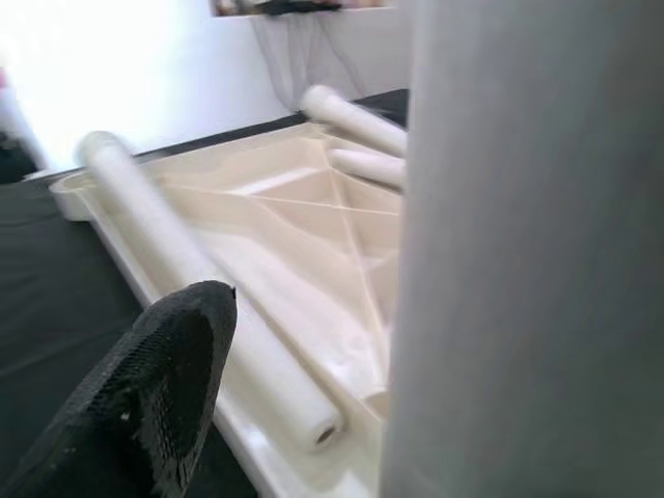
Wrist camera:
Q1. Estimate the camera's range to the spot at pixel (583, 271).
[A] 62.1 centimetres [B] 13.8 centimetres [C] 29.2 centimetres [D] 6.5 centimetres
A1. [D]

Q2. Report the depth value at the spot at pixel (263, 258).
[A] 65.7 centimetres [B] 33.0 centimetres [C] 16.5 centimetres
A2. [B]

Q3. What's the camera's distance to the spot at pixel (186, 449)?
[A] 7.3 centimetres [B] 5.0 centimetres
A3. [A]

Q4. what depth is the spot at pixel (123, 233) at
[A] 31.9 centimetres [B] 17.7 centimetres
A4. [A]

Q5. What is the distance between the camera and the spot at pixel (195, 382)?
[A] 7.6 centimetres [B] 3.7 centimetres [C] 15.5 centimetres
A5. [A]

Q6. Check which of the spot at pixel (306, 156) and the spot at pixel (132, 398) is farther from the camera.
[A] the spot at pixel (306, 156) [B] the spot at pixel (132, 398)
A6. [A]

